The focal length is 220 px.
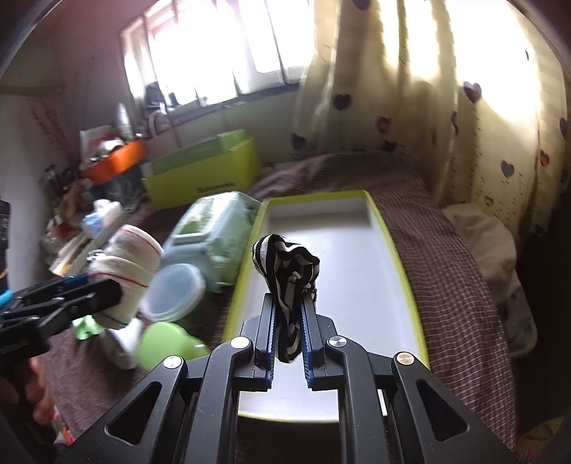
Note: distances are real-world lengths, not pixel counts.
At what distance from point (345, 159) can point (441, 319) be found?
34.1 centimetres

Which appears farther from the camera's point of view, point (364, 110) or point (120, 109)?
point (120, 109)

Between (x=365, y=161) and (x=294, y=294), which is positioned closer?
(x=294, y=294)

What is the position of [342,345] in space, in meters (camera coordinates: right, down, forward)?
(0.022, 0.040, 0.077)

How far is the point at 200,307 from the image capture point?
7.63 inches

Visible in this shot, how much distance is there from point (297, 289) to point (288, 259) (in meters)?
0.02

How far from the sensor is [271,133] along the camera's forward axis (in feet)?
1.88

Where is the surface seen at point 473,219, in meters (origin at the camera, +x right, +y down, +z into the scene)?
(0.483, -0.059, 0.408)

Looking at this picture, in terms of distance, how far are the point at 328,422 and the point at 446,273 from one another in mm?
194

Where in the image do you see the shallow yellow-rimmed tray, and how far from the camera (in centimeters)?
[357,257], 25.5 centimeters

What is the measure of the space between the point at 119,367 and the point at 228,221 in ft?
0.80

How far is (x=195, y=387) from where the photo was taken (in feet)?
0.21

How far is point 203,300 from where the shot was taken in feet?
0.65

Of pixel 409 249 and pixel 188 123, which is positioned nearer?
pixel 409 249

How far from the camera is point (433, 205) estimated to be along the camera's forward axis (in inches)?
11.97

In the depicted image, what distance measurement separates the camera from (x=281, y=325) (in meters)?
0.11

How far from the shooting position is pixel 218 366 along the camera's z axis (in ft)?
0.21

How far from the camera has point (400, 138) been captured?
48.1 cm
